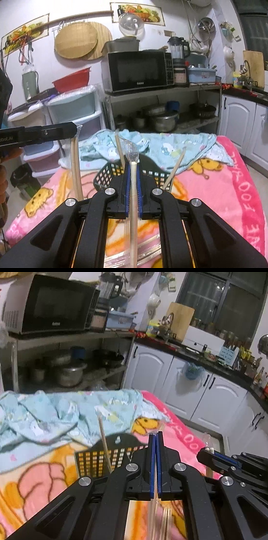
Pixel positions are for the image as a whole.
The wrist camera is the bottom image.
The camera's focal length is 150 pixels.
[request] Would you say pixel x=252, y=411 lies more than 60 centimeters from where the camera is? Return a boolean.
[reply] true
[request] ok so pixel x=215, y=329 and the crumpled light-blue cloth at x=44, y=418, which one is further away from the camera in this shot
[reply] pixel x=215, y=329
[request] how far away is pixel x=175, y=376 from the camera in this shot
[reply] 140.6 centimeters
